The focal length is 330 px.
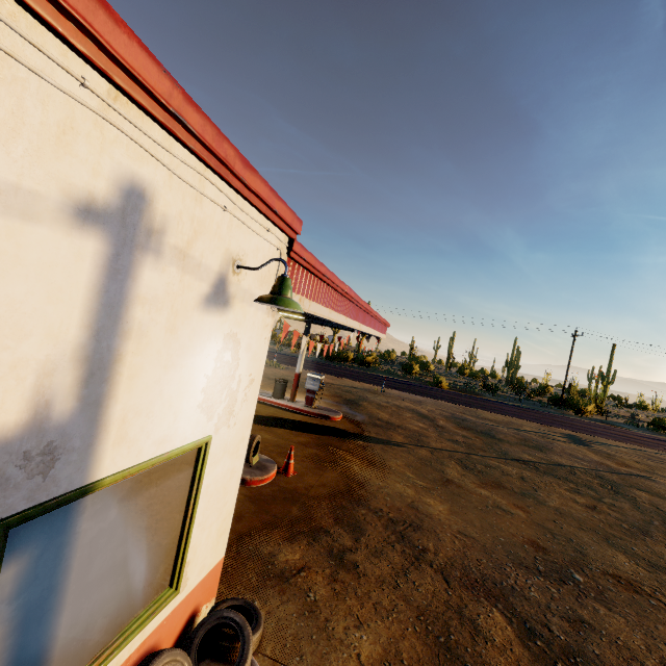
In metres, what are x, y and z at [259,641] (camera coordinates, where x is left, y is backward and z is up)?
(0.88, -3.99, -3.70)

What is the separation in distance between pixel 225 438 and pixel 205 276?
182 centimetres

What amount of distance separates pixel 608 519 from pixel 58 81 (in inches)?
540

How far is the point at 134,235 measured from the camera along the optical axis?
204 cm

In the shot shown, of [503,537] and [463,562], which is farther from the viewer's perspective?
[503,537]

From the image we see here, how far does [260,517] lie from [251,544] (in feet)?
2.70

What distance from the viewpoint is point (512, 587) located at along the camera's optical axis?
5.89 metres

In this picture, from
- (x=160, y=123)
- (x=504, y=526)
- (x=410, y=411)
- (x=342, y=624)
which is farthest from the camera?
(x=410, y=411)

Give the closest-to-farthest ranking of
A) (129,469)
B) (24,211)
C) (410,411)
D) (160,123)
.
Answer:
(24,211) → (160,123) → (129,469) → (410,411)

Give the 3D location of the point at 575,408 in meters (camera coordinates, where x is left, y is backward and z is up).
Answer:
(-22.61, -30.98, -7.02)

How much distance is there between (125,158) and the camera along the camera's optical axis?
1879 millimetres

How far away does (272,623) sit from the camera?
13.9ft

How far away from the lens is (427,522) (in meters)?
7.48

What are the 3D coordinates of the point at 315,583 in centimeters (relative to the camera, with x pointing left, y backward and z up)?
(26, -501, -376)

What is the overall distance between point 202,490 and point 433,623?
4011mm

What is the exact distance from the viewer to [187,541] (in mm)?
3242

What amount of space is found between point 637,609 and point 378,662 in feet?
17.5

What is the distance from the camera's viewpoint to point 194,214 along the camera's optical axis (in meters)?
2.47

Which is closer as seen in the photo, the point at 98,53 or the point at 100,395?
the point at 98,53

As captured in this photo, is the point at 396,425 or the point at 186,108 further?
the point at 396,425

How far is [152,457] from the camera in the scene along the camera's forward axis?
257 centimetres

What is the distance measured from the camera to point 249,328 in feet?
11.8

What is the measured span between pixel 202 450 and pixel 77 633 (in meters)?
1.41
